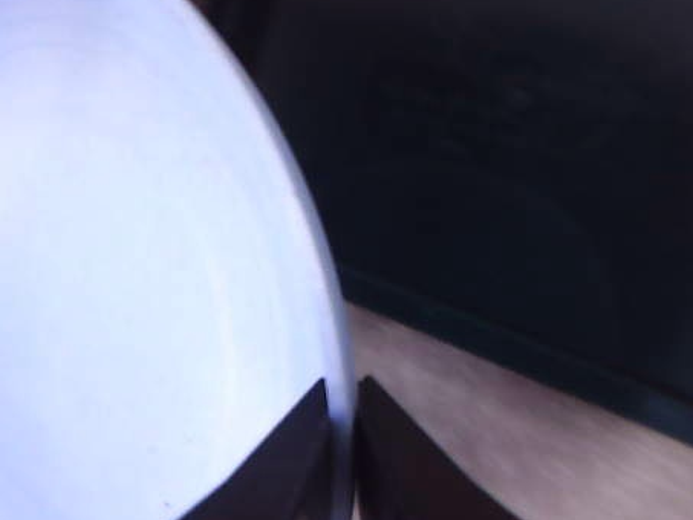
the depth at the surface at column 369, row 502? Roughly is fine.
4 in

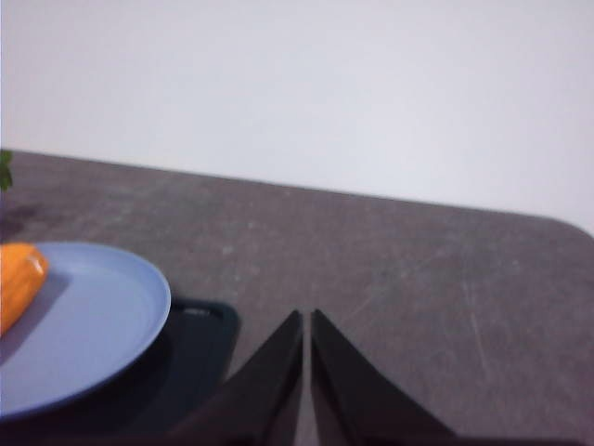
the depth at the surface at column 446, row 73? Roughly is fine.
26 in

